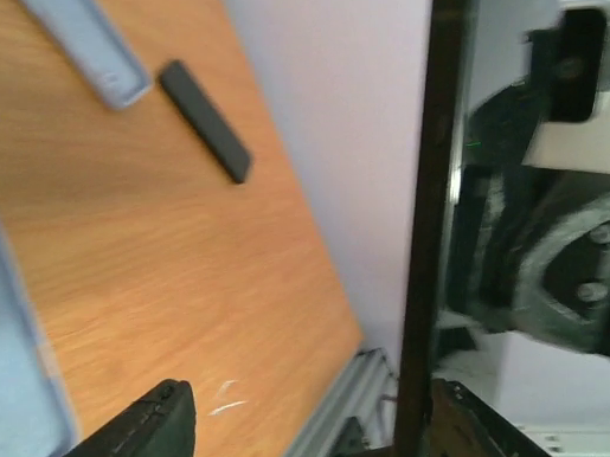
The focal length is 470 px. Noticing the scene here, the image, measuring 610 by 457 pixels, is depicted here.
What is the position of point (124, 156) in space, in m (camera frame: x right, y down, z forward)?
(-0.150, -0.059, 0.387)

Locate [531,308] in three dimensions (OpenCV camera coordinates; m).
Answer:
(0.065, 0.023, 0.131)

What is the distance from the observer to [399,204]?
71.4cm

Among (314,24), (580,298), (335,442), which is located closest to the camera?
(580,298)

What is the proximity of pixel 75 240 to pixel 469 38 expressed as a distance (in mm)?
298

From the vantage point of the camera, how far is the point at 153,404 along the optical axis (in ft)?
0.262

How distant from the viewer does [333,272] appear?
2.343 ft

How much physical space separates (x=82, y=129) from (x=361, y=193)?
1.498ft

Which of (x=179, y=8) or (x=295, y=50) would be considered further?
(x=295, y=50)

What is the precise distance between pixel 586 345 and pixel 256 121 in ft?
1.875

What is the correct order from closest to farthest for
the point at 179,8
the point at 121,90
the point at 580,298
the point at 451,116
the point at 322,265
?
the point at 451,116, the point at 580,298, the point at 121,90, the point at 179,8, the point at 322,265

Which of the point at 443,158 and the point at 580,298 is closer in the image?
the point at 443,158

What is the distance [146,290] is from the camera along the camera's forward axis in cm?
35.0

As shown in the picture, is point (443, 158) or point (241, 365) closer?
point (443, 158)

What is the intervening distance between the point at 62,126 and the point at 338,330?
0.439 meters

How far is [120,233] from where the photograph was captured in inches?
13.73

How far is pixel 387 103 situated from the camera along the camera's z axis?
0.707 m

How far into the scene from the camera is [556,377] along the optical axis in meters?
0.660

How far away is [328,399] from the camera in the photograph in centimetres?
54.6

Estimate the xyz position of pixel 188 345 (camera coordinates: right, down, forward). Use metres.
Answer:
(-0.092, 0.093, 0.367)

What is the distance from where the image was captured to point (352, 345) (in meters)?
0.671

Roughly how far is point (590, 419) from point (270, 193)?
0.559 m

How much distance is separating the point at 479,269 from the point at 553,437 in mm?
376
